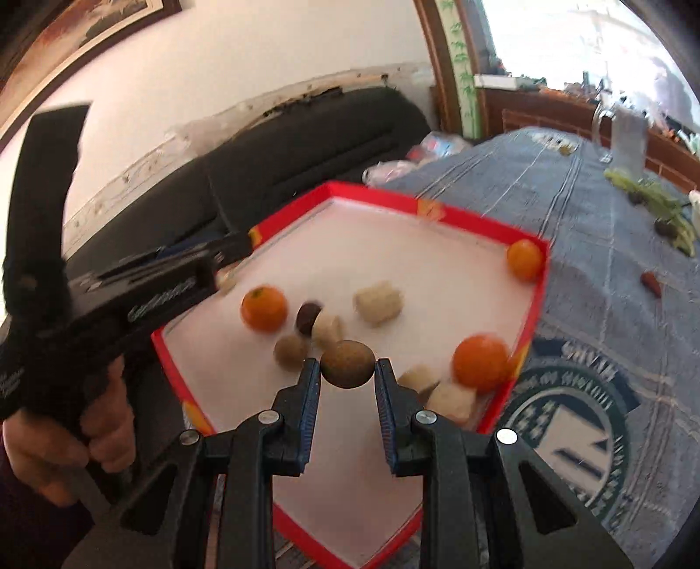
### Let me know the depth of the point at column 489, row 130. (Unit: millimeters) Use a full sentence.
The point at column 489, row 130 sits 1003mm from the camera.

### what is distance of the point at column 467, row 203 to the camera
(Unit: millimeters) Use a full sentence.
The point at column 467, row 203 sits 281mm from the camera.

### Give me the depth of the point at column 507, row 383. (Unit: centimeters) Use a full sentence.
The point at column 507, row 383 lies at roughly 11.3cm from the camera.

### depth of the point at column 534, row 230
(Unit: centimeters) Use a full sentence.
The point at column 534, row 230 has a depth from the camera of 22.3cm.

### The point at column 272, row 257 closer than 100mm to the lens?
Nope

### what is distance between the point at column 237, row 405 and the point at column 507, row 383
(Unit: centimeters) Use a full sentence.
The actual distance between the point at column 237, row 405 and the point at column 507, row 383 is close to 16.3cm.

